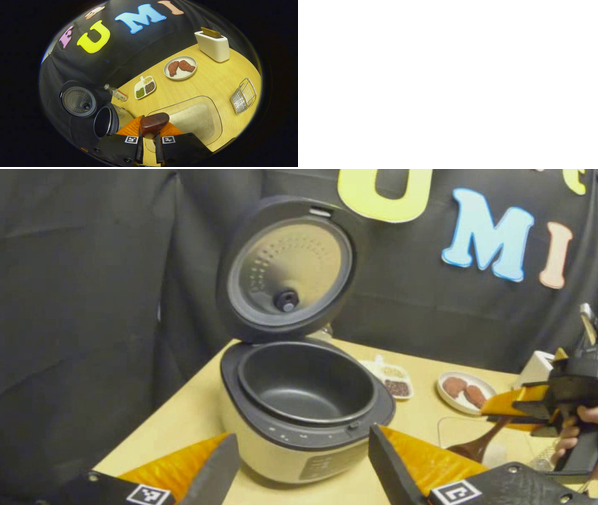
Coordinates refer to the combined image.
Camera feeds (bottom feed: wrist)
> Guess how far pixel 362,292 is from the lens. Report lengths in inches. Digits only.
34.9
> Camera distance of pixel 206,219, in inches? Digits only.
31.6
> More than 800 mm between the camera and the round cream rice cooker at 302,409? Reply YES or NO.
NO.
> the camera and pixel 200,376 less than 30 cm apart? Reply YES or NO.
NO.
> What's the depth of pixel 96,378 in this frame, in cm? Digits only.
68.1
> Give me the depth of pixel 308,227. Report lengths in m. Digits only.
0.350
